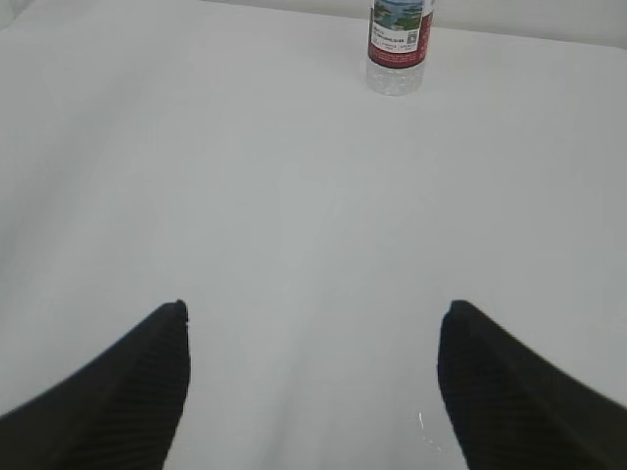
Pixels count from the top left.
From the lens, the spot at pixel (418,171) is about 46 cm away.
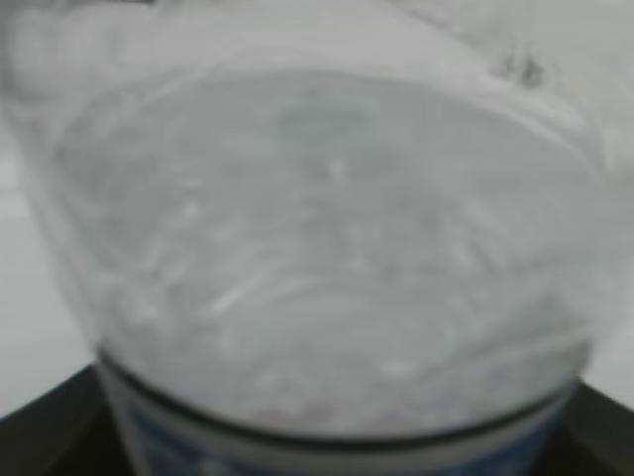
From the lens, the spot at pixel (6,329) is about 21 cm away.
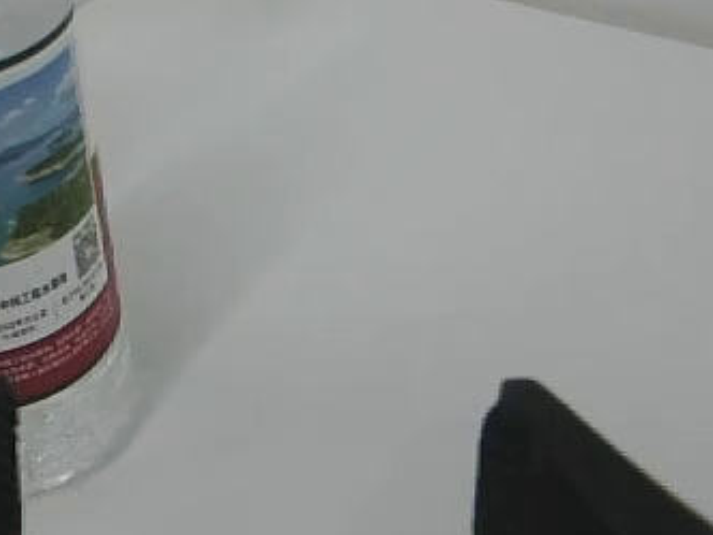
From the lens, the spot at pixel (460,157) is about 40 cm away.
